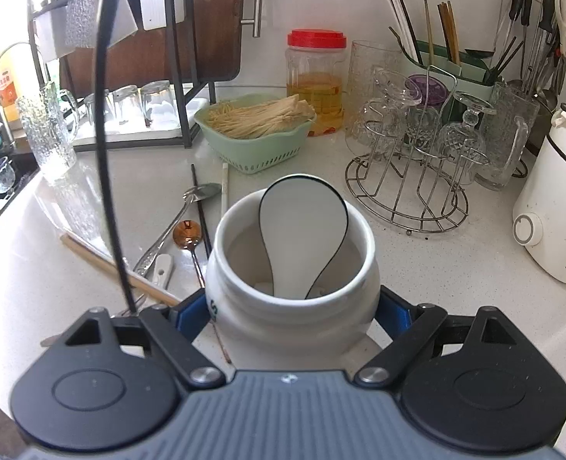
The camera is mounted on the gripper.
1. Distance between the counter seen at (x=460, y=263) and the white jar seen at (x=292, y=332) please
Looks like 24.7 centimetres.
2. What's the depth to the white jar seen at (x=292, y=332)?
It's about 9.2 centimetres away.
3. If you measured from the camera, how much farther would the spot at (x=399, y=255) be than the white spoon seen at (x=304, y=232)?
14.9 centimetres behind.
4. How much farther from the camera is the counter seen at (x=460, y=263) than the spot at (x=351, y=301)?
16.4 centimetres behind.
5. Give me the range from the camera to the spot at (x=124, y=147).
Depth: 41.5 centimetres.
